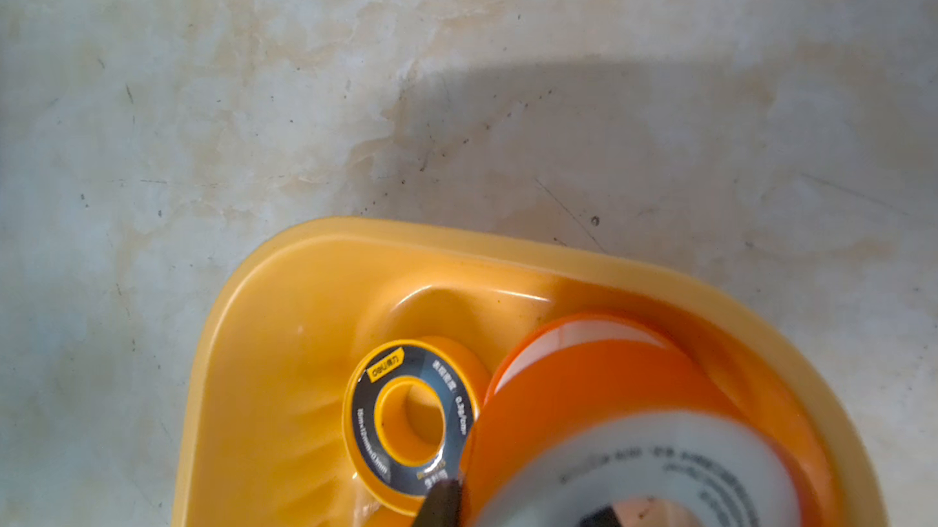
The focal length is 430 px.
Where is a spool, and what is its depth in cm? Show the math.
Location: (416, 383)
Endpoints: (379, 499), (434, 337)
Size in the image = sqrt((434 - 379)^2 + (499 - 337)^2) = 171 px
Actual size ≈ 5.7 cm
Distance from the camera = focal length * actual size / size in the image = 430 * 5.7 / 171 = 14.3 cm
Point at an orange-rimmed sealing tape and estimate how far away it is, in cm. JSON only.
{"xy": [606, 423], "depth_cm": 7.0}
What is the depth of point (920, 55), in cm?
12.8
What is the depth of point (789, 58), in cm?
13.8
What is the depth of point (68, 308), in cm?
23.9
